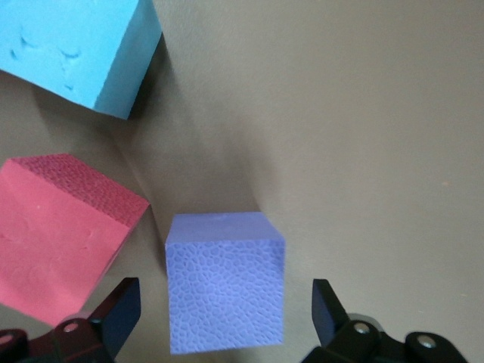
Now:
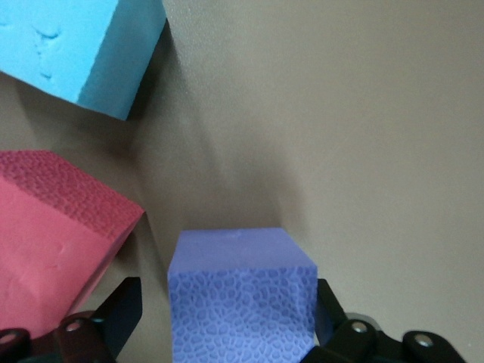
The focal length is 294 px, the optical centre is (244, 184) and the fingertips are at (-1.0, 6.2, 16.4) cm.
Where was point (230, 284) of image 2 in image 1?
[215, 253]
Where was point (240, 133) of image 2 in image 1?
[225, 130]
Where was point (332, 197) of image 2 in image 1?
[304, 185]
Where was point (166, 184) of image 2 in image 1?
[162, 174]
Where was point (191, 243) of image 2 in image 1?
[184, 223]
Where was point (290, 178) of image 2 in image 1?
[268, 169]
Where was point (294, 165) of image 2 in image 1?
[272, 158]
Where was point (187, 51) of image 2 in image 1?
[179, 60]
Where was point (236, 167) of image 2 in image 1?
[222, 160]
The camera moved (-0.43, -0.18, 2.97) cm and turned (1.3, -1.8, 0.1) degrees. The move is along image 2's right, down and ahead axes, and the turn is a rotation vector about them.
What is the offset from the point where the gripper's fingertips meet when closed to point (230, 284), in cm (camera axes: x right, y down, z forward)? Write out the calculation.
Match in image 1: (215, 253)
Lens distortion: small
Corrected for the turn = (215, 253) rotated by (-1.3, 1.8, -0.1) degrees = (224, 260)
Shift in y = 260 − 284 = -24 px
Pixels from centre = 260 − 184 = 76 px
Depth = (focal length × move down − pixels from centre × move ahead) / shift = (294 × (-0.18) − 76 × 2.97) / (-24) = (-52.92 − 225.72) / (-24) = -278.64 / (-24) = 11.6 cm
Right of the camera = (x − centre x) × depth / focal length = (230 − 244) × 11.6 / 294 = -0.6 cm
Down from the camera = (y − centre y) × depth / focal length = (284 − 184) × 11.6 / 294 = 3.9 cm
From the fingertips = (right, down, depth) − fingertips = (-0.6, 3.9, 11.6) − (-1.0, 6.2, 16.4) = (0.4, -2.3, -4.8) cm
Would closing now pinch that exact spot? no
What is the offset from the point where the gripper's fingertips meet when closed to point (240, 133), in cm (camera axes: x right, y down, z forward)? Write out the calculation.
Match in image 1: (225, 130)
Lens distortion: small
Corrected for the turn = (225, 130) rotated by (-1.3, 1.8, -0.1) degrees = (234, 137)
Shift in x = 234 − 240 = -6 px, too small to triangulate
Depth by eye ≈ 16.8 cm
Right of the camera = (x − centre x) × depth / focal length = (240 − 244) × 16.8 / 294 = -0.2 cm
Down from the camera = (y − centre y) × depth / focal length = (133 − 184) × 16.8 / 294 = -2.9 cm
From the fingertips = (right, down, depth) − fingertips = (-0.2, -2.9, 16.8) − (-1.0, 6.2, 16.4) = (0.8, -9.1, 0.4) cm
Would closing now pinch that exact spot? no
